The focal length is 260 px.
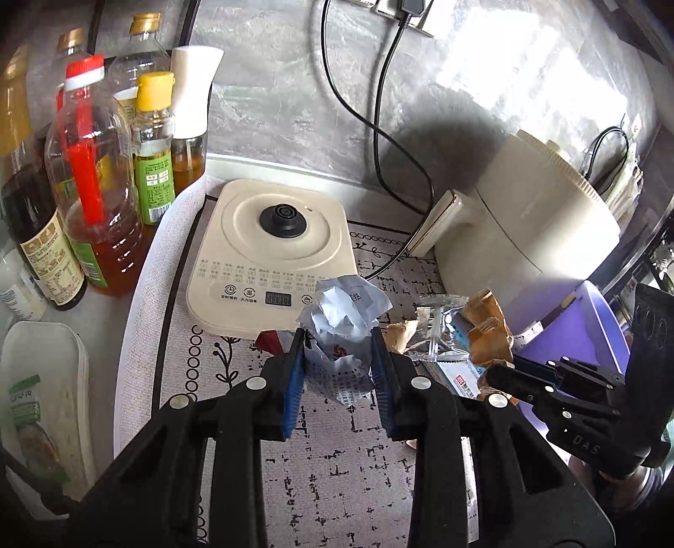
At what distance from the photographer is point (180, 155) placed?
228 millimetres

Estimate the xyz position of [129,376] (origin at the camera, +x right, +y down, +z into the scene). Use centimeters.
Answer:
(-15.9, 8.2, 13.9)

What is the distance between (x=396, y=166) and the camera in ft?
1.192

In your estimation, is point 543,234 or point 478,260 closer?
point 543,234

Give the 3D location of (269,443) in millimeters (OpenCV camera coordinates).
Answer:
(-53, 138, 169)

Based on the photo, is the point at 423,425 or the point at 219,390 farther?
the point at 219,390

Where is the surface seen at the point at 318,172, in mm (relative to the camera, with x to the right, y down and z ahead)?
(-26, -143, 359)

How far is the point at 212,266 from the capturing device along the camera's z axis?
226 millimetres

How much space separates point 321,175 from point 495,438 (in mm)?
369

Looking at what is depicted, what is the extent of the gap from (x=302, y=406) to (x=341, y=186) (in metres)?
0.296

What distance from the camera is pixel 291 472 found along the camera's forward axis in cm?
15.7

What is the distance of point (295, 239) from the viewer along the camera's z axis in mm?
288

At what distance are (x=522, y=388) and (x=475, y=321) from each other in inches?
3.17

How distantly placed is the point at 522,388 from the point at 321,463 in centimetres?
16.3

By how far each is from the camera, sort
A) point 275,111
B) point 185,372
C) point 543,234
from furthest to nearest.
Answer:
point 275,111, point 543,234, point 185,372

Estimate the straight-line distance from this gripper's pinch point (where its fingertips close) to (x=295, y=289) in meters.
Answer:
0.121

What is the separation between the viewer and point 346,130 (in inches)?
12.37

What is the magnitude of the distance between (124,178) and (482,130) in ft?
1.514

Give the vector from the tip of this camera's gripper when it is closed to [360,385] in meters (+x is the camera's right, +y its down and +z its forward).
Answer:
(0.012, 0.021, -0.014)

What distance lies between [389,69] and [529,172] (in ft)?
0.692

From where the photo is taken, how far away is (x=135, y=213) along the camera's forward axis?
177 mm

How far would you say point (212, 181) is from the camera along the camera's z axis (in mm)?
322

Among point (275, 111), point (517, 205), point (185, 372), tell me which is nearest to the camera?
point (185, 372)

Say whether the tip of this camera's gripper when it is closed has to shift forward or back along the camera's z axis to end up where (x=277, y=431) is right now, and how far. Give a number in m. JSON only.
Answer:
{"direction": "back", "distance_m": 0.065}

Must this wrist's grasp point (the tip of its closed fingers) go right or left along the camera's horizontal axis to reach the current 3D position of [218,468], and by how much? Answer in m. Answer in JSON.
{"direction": "left", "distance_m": 0.028}

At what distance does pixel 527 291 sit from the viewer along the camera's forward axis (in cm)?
26.0

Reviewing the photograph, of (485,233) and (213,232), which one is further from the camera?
(485,233)
